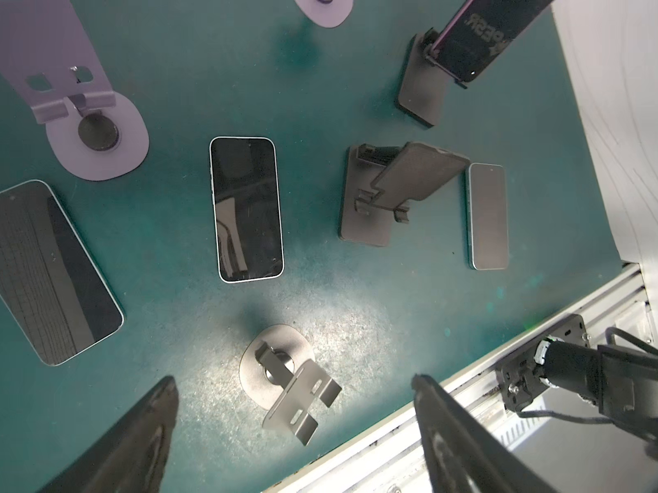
1. Hand placement for shoving the phone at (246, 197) toward the gripper: right or left side of it, from the camera's view? Answer in JSON.
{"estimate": "left"}
2. Does a rightward nudge carry the disc-based stand at (29, 36) toward the centre or away from the centre of the image? Answer in JSON.
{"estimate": "toward the centre"}
